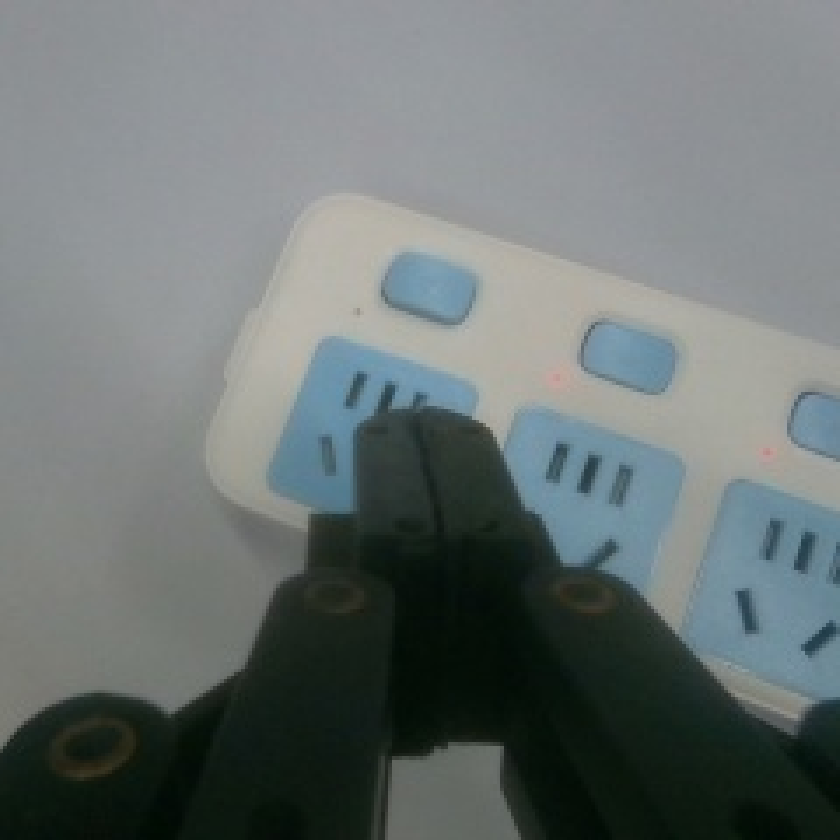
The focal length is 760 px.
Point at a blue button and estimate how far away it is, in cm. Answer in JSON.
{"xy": [428, 288], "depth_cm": 15.8}
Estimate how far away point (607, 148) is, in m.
0.19
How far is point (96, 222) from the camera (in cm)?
19.7
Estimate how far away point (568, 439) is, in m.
0.15
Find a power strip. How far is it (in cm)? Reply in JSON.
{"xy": [831, 505], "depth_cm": 14.3}
